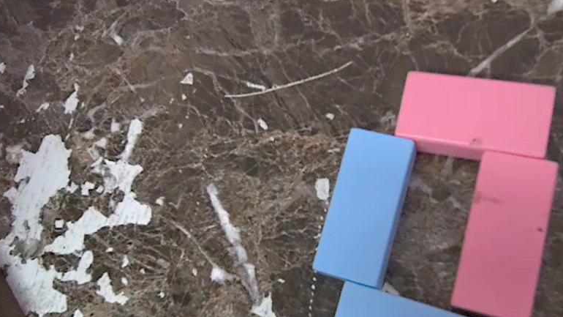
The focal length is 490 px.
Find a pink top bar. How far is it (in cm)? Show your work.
Pixel: (463, 118)
Opposite edges: (399, 110), (549, 126)
Apparent span = √((549 − 399)² + (126 − 110)²) = 151 px
True span ≈ 6.0 cm
Depth = focal length × true span ÷ apparent span = 490 × 6.0 ÷ 151 = 19.5 cm
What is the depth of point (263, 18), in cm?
25.6
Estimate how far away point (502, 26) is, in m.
0.224
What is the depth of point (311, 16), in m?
0.250
